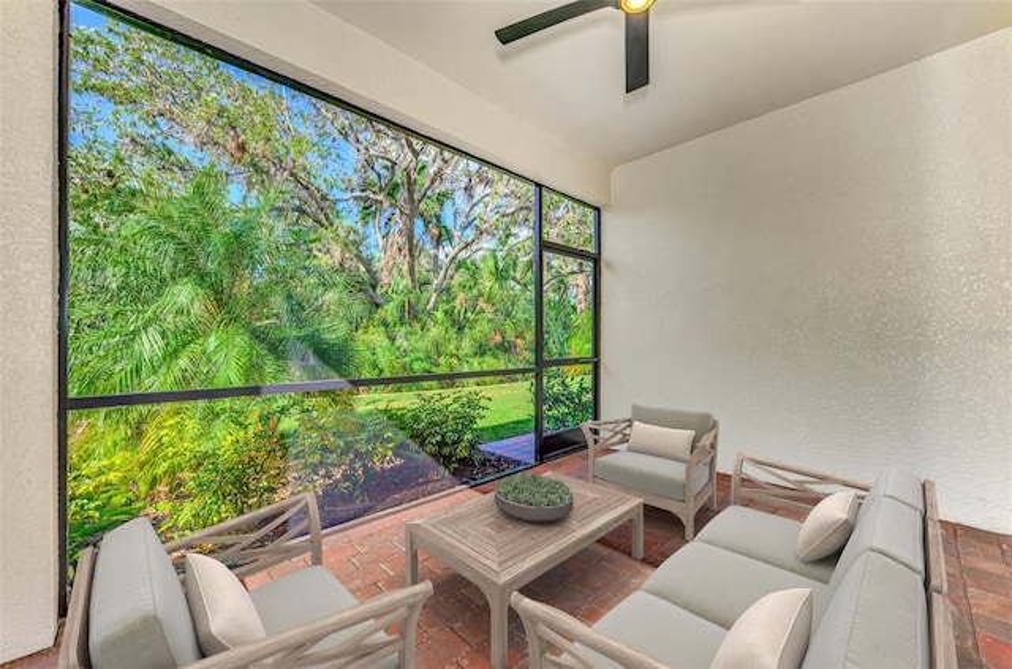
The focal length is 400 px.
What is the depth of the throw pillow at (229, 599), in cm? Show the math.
Opposite edges: (194, 553), (224, 652)
Real size ≈ 27.9 cm
Size in pixels = sqrt((224 - 194)^2 + (652 - 553)^2) = 103 px
Distance from the camera = focal length * real size / size in pixels = 400 * 27.9 / 103 = 108.3 cm
